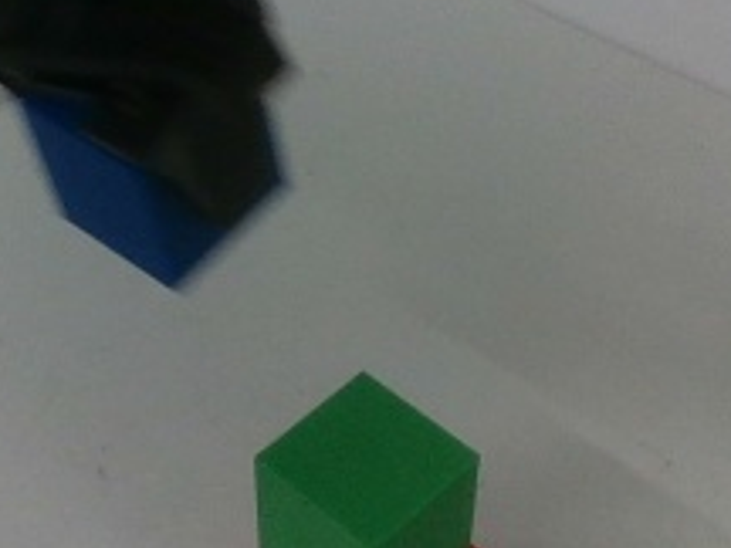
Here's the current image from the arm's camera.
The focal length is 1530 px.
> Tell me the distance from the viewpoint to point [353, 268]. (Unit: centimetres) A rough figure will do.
Depth: 67 centimetres.
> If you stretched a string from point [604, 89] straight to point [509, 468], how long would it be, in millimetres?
approx 240 millimetres
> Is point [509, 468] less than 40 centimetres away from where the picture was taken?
no
